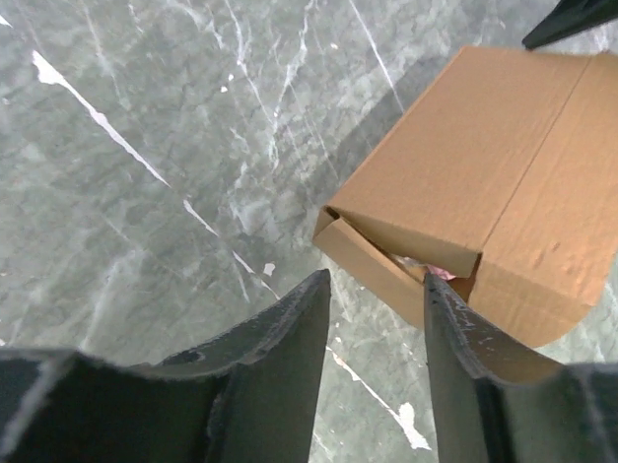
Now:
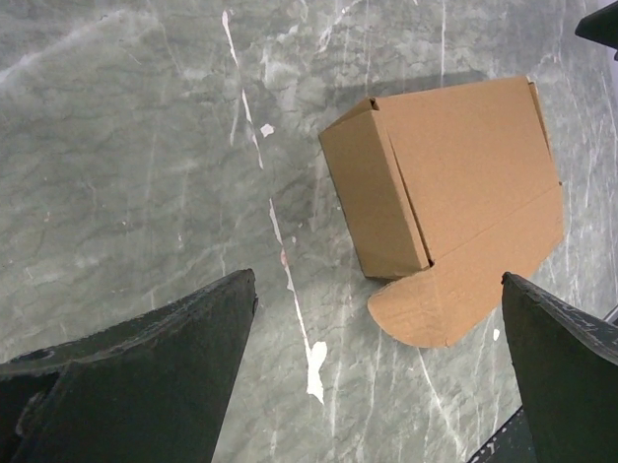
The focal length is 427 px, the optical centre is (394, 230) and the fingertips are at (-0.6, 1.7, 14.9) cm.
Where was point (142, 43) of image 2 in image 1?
[143, 276]
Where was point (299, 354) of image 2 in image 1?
[390, 424]
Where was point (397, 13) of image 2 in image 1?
[323, 72]
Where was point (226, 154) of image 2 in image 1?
[249, 311]
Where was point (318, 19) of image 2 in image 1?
[259, 140]
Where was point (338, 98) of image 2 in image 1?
[312, 194]
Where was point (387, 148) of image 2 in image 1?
[365, 243]
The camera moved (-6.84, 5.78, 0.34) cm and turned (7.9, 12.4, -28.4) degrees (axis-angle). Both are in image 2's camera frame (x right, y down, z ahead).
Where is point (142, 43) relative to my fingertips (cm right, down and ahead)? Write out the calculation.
Same point in image 1: (143, 276)
Lens distortion: small
Corrected for the turn = (143, 276) rotated by (-7.9, -12.4, 28.4) degrees = (-5, 173)
Disparity in x = -5 - 142 = -147 px
Pixels from centre = -5 - 394 = -399 px
Depth = (focal length * move right - pixels from centre * move ahead) / disparity = (427 * (-6.84) - (-399) * 0.34) / (-147) = (-2920.68 - (-135.66)) / (-147) = -2785.02 / (-147) = 18.9 cm
Right of the camera ~ -11.3 cm
Down from the camera ~ -8.4 cm
From the fingertips = (right, down, depth) - fingertips = (-11.3, -8.4, 18.9) - (-0.6, 1.7, 14.9) = (-10.7, -10.1, 4.0) cm
Would the fingertips close on that exact spot? no
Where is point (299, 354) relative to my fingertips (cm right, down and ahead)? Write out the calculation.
Same point in image 1: (390, 424)
Lens distortion: small
Corrected for the turn = (390, 424) rotated by (-7.9, -12.4, 28.4) degrees = (175, 457)
Disparity in x = 175 - 299 = -124 px
Pixels from centre = 175 - 394 = -219 px
Depth = (focal length * move right - pixels from centre * move ahead) / disparity = (427 * (-6.84) - (-219) * 0.34) / (-124) = (-2920.68 - (-74.46)) / (-124) = -2846.22 / (-124) = 23.0 cm
Right of the camera = (x - centre x) * depth / focal length = (299 - 394) * 23.0 / 427 = -5.1 cm
Down from the camera = (y - centre y) * depth / focal length = (354 - 230) * 23.0 / 427 = 6.7 cm
From the fingertips = (right, down, depth) - fingertips = (-5.1, 6.7, 23.0) - (-0.6, 1.7, 14.9) = (-4.5, 5.0, 8.1) cm
Would the fingertips close on that exact spot? no
